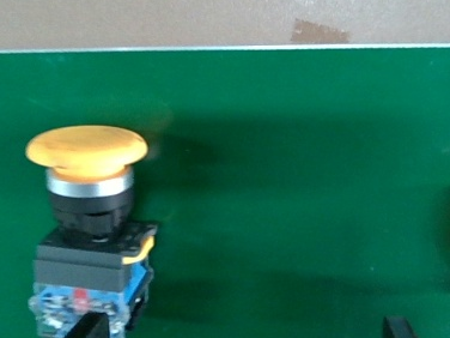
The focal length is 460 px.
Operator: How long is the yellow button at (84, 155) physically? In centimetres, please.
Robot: 4.0 cm, roughly.
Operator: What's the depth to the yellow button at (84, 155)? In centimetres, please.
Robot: It's about 15.8 cm away.
